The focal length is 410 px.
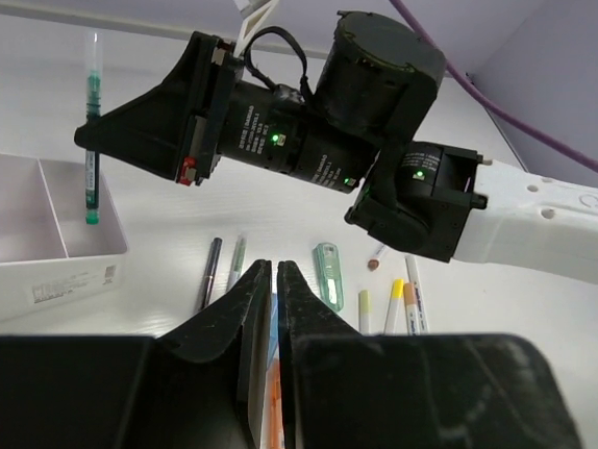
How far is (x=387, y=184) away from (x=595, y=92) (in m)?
0.728

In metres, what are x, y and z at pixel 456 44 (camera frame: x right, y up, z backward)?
(0.332, 0.380, -0.859)

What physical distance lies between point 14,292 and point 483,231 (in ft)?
1.092

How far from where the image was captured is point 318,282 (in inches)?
18.79

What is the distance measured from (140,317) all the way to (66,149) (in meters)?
0.199

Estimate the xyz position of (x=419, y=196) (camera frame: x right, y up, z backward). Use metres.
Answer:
(0.079, 0.018, -0.268)

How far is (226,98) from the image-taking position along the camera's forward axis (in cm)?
25.8

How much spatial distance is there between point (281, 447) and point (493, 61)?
3.058ft

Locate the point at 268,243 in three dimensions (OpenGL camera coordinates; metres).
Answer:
(-0.036, -0.022, -0.474)

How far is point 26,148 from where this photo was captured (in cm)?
40.4

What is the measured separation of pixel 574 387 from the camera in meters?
0.568

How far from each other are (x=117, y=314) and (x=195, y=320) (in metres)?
0.317

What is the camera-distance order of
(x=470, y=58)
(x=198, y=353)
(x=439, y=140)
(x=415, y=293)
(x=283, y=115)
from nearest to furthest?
(x=198, y=353) → (x=283, y=115) → (x=415, y=293) → (x=439, y=140) → (x=470, y=58)

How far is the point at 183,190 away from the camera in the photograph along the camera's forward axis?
0.460m

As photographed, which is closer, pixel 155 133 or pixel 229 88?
pixel 229 88

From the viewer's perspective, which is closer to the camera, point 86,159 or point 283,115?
point 283,115

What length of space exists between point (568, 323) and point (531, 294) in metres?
0.072

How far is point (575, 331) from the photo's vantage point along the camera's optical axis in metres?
0.628

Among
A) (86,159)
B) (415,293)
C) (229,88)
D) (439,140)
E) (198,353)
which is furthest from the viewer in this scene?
(439,140)

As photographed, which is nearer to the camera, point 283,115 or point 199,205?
point 283,115

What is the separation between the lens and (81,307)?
35.5 centimetres

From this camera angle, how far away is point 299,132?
279 millimetres

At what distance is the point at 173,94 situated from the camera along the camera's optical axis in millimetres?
274
